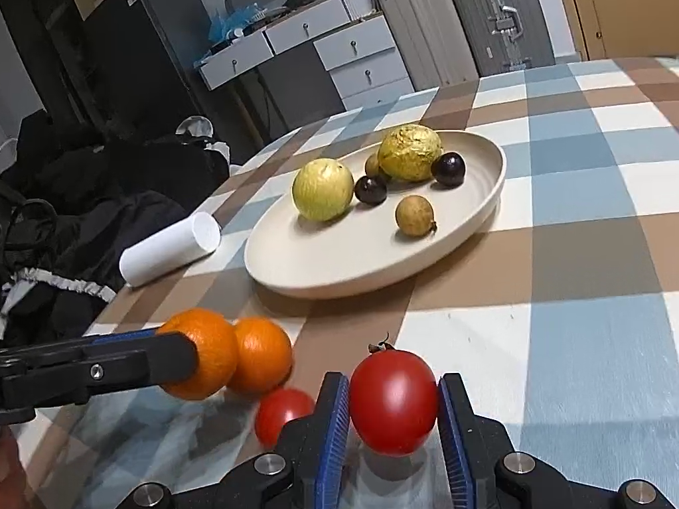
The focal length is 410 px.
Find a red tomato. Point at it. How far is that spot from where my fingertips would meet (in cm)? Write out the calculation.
Where the fingertips would meet: at (395, 400), depth ≈ 12.9 cm
Red tomato: at (392, 401), depth ≈ 11.4 cm
Ahead = object depth − fingertip depth = 11.4 − 12.9 = -1.5 cm
Right of the fingertips ≈ -0.1 cm
Down from the fingertips ≈ -0.4 cm
Total distance = √(ahead² + right² + down²) = √((-1.5)² + (-0.1)² + (-0.4)²) = 1.6 cm
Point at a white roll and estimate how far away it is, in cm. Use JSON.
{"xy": [168, 249], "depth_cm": 37.0}
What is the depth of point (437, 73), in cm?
161.2
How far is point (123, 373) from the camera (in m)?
0.121
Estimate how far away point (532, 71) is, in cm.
48.7
